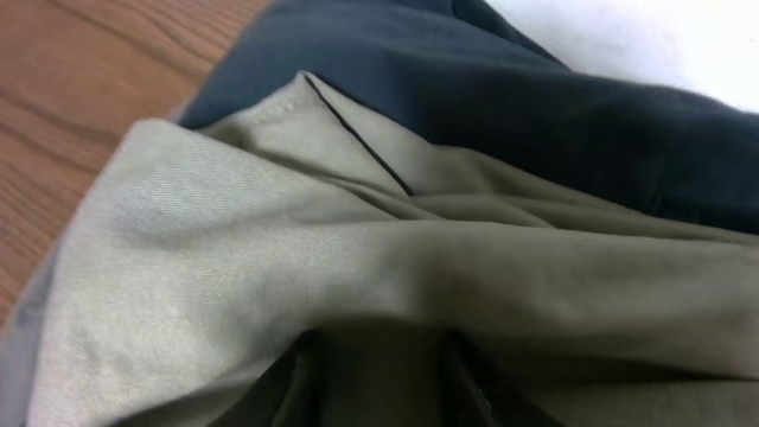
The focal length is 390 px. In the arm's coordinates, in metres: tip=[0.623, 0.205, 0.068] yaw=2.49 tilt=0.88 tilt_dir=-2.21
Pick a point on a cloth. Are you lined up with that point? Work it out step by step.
Cloth: pixel (646, 146)
Going straight down, the gripper lands at: (377, 351)
Error right in the image ~ 0.080 m
Error up in the image ~ 0.058 m
Image right, in the arm's axes = (cos(yaw), sin(yaw)) = (cos(2.49), sin(2.49)) = (-0.795, 0.606)
Image up, in the arm's axes = (-sin(yaw), cos(yaw)) = (-0.606, -0.795)
Move = error right * image right + error up * image up = 0.080 * (-0.795, 0.606) + 0.058 * (-0.606, -0.795) = (-0.099, 0.002) m
Target = tip + move = (0.623, 0.205) + (-0.099, 0.002) = (0.524, 0.207) m
Length of the move = sqrt((-0.099)**2 + 0.002**2) = 0.099 m
Lined up (within 0.02 m)? 0.099 >= 0.02, so no
